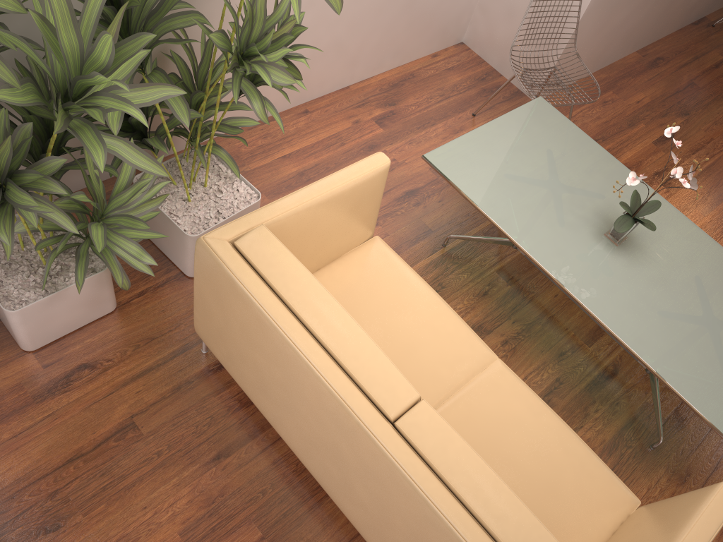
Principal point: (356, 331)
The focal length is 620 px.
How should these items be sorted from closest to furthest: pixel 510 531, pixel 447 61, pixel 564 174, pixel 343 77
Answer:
pixel 510 531 → pixel 564 174 → pixel 343 77 → pixel 447 61

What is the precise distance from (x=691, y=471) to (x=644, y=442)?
9.8 inches

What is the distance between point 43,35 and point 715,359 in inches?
104

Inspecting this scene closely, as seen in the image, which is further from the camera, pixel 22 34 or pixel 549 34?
pixel 549 34

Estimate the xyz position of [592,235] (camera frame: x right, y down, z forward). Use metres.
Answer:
(1.08, -0.44, 2.85)

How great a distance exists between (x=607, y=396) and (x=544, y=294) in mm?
628

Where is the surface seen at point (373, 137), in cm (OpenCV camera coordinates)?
(10, -116, 372)

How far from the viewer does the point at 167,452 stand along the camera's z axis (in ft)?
8.11

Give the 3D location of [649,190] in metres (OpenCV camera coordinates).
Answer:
(1.46, -0.70, 3.11)

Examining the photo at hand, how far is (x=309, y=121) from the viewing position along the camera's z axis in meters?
3.67

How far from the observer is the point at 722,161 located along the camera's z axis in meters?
4.39

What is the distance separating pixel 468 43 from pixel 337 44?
52.2 inches

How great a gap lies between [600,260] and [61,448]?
2.38 metres

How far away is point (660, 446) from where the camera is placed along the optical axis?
3.00 m

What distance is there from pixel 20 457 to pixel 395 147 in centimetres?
257

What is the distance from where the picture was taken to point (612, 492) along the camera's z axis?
2336 mm

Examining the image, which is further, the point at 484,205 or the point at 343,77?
the point at 343,77

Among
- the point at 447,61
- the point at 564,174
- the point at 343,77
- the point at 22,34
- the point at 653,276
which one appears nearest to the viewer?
the point at 22,34

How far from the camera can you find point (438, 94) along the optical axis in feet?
13.4

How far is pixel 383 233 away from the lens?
3.33 m

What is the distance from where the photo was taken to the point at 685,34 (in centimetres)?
527

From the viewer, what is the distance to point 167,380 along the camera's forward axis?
2630 mm
